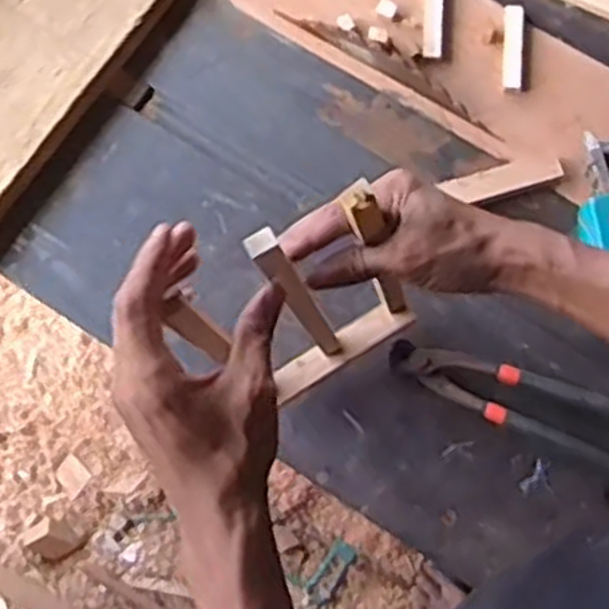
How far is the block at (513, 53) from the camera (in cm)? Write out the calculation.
Edges: (514, 4), (512, 90)
Physical span ≈ 7.9 cm
Span in pixels = √((514 − 512)² + (90 − 4)²) = 86 px
Focal length ≈ 920 px
Distance = focal length × physical span / span in pixels = 920 × 7.9 / 86 = 84.5 cm
